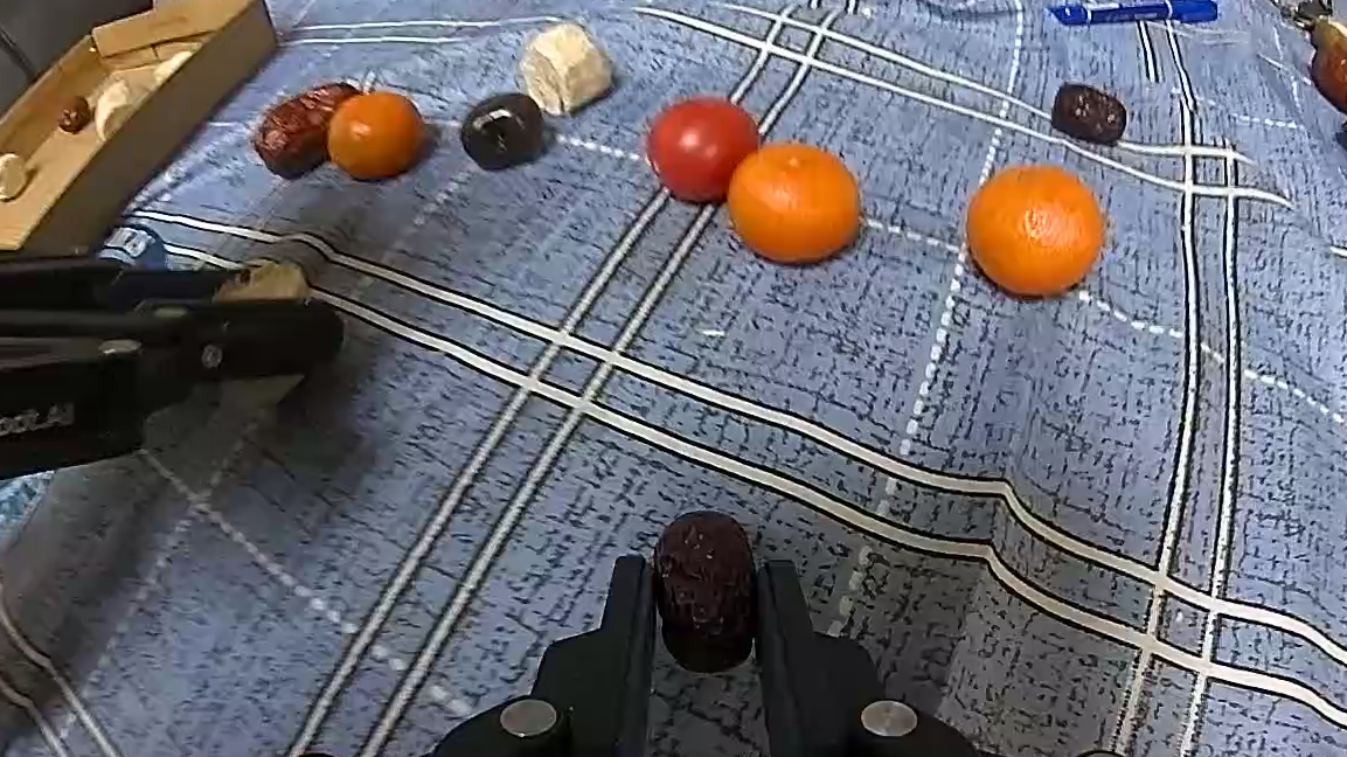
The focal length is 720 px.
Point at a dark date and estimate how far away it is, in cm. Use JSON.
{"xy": [703, 604], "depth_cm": 11.2}
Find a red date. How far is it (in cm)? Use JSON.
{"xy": [304, 127], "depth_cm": 22.1}
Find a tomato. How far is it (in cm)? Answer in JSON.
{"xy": [703, 148], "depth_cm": 18.5}
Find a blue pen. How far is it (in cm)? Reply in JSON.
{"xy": [1133, 11], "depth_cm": 25.9}
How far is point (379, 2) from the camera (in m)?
0.32
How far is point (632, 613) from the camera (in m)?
0.10
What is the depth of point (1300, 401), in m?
0.14
